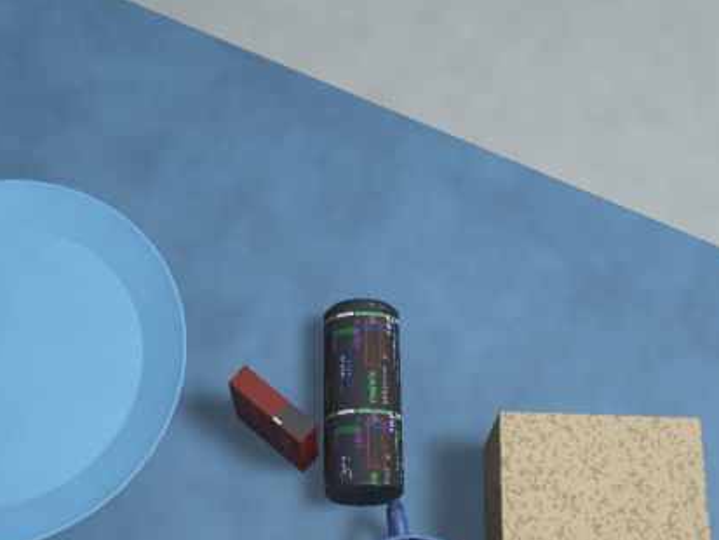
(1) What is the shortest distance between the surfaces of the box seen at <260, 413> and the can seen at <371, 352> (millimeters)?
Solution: 4 mm.
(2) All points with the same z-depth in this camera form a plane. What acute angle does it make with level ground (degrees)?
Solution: 22 deg.
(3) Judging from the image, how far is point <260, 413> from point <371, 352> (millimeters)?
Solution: 89 mm.
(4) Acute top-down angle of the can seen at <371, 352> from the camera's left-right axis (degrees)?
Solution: 89 deg.
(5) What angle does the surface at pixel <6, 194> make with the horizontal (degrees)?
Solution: 29 deg.
